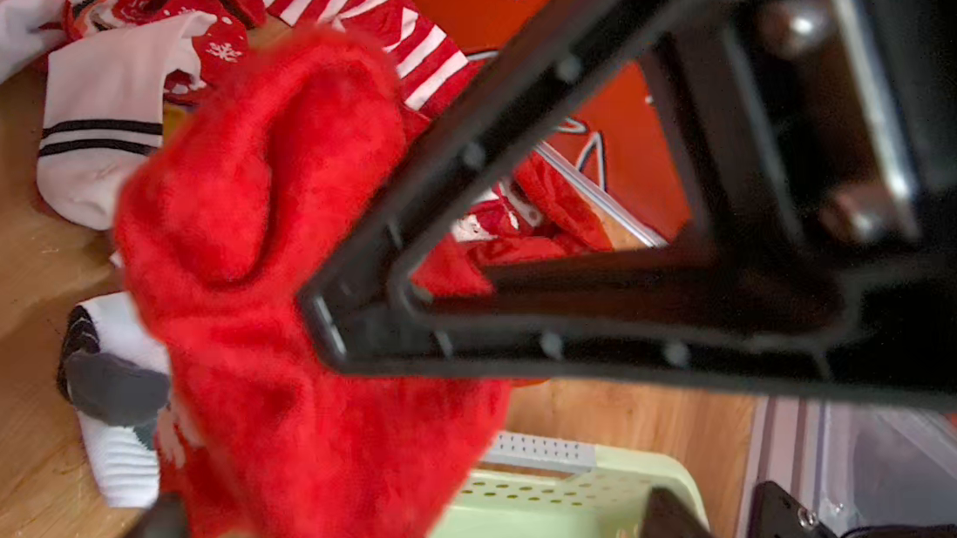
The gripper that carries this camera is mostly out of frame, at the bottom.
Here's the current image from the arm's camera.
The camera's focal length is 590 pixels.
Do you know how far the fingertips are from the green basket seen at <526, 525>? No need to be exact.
I'd put it at 0.30 metres.
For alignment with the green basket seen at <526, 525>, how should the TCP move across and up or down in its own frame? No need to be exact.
The gripper should go 0.07 metres to the right and 0.24 metres down.
